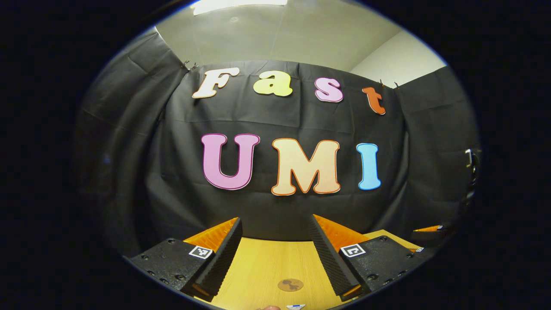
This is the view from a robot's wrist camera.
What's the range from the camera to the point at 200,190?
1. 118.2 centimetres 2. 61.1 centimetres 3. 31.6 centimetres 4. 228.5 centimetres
2.

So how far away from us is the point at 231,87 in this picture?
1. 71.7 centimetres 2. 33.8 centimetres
1.

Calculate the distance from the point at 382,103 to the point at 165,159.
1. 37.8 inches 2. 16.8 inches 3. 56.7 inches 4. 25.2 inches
3.

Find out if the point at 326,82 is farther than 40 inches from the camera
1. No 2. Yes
1.

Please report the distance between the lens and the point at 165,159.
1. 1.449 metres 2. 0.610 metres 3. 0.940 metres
2.

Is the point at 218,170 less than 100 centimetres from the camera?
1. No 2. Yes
2.

